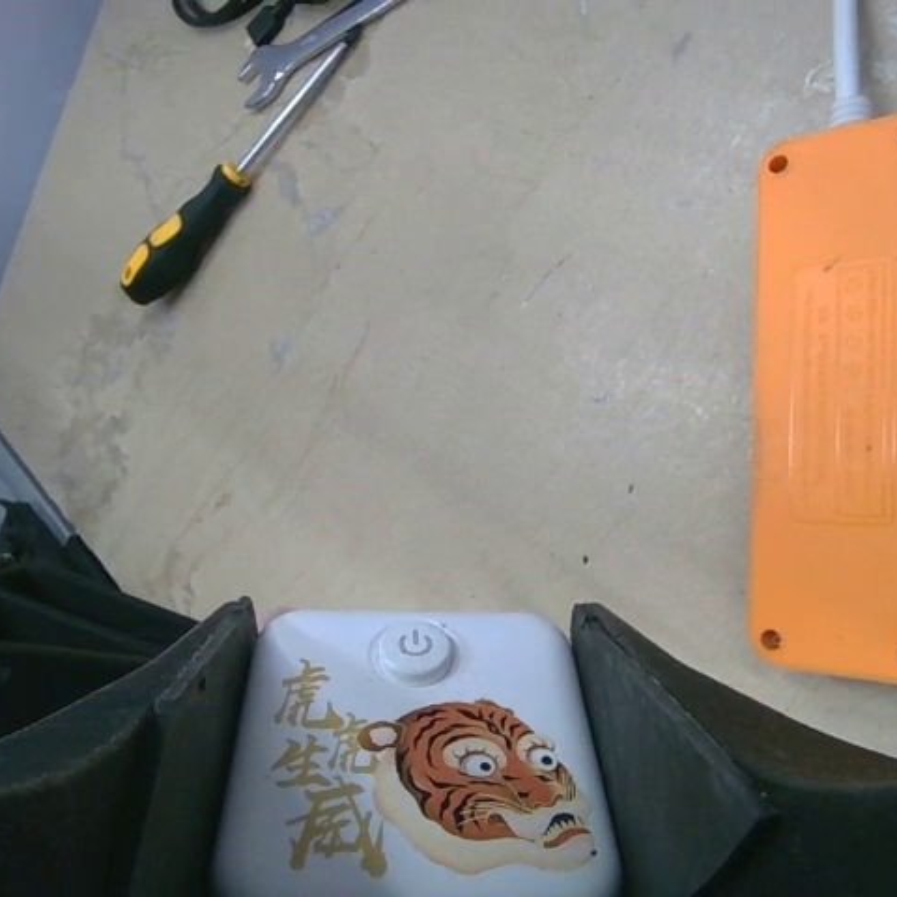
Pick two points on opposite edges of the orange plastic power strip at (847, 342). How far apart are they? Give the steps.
Actual size: about 15.8 cm
Edge pixels: (847, 126), (847, 675)
Apparent size = 675 - 126 = 549 px
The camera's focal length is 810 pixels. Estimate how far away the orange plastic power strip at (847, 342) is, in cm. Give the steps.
Distance from the camera = focal length * actual size / apparent size = 810 * 15.8 / 549 = 23.3 cm
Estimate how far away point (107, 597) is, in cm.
20.2
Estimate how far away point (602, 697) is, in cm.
11.2
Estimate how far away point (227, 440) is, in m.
0.443
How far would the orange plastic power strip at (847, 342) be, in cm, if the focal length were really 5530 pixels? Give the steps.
Distance from the camera = focal length * actual size / apparent size = 5530 * 15.8 / 549 = 159.2 cm
